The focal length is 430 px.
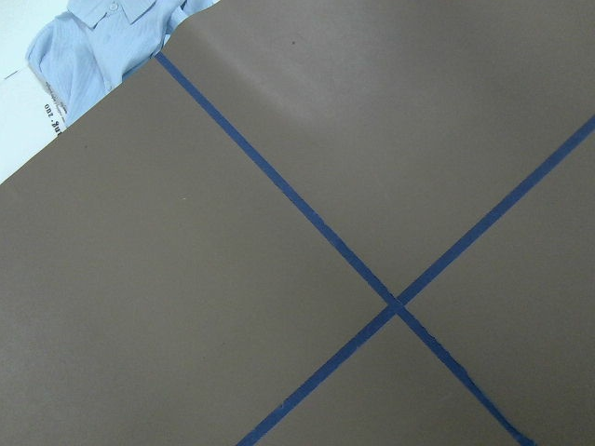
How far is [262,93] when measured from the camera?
46.2cm

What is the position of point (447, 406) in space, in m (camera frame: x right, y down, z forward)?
(0.124, 0.152, 0.357)

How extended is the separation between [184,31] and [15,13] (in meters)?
0.342

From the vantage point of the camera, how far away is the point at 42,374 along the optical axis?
1.389ft

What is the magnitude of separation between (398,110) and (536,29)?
0.160 m

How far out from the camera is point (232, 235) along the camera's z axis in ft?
1.401

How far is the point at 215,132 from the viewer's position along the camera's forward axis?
45.8 cm

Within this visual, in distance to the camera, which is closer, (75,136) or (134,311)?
(134,311)

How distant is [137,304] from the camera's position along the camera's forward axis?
0.426 metres

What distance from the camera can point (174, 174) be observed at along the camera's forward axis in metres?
0.454

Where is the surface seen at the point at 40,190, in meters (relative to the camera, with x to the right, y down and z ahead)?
(-0.282, -0.036, 0.475)

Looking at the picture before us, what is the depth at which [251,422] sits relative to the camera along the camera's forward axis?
1.244 ft

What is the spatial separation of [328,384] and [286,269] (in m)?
0.108

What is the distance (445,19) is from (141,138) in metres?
0.345

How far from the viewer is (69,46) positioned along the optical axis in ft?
1.945

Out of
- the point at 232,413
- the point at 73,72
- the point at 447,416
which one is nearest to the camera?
the point at 447,416

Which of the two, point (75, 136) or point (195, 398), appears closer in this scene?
point (195, 398)

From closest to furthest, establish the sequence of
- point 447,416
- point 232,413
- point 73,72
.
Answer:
1. point 447,416
2. point 232,413
3. point 73,72

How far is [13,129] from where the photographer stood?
60.0 centimetres

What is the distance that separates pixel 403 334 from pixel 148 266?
0.254 metres

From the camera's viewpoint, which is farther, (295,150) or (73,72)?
(73,72)

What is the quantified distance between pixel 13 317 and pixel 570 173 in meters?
0.559

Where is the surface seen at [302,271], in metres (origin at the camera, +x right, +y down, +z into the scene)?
(0.004, 0.045, 0.406)
